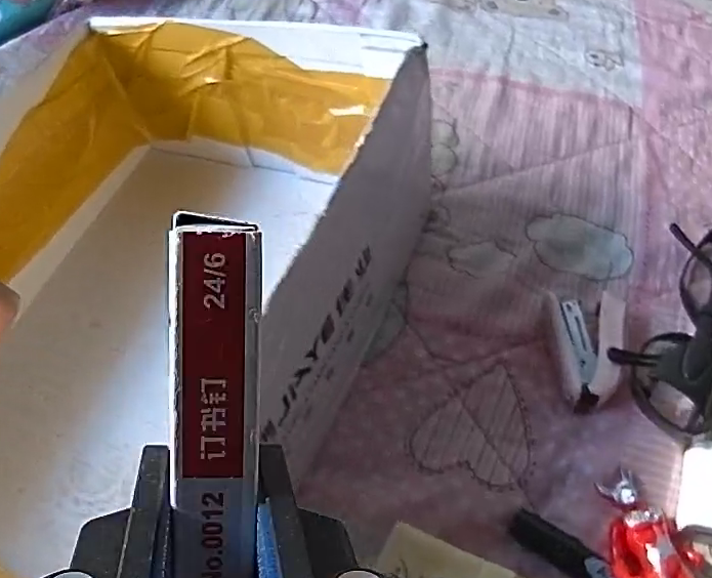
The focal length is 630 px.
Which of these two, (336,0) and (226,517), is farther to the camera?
(336,0)

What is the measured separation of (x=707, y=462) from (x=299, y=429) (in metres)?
0.195

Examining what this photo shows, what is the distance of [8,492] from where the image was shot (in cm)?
29.7

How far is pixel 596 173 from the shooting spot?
0.394 m

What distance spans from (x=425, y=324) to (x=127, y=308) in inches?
7.02

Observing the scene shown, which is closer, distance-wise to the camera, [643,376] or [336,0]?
[643,376]

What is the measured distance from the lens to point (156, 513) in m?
0.087

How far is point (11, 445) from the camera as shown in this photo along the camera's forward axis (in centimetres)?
31.4

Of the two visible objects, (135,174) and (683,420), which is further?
(135,174)

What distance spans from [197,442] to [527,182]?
34.5 cm

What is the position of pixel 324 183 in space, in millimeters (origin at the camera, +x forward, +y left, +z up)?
(411, 20, 69)

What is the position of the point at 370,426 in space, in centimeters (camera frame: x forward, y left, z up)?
(30.9, -0.8, -6.8)

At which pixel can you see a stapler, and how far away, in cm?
[586, 344], 30.5 cm

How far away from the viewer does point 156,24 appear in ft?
1.121

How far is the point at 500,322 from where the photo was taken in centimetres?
33.7

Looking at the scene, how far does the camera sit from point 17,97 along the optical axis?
0.327 m

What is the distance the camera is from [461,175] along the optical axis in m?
0.404

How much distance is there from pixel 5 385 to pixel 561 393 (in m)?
0.319
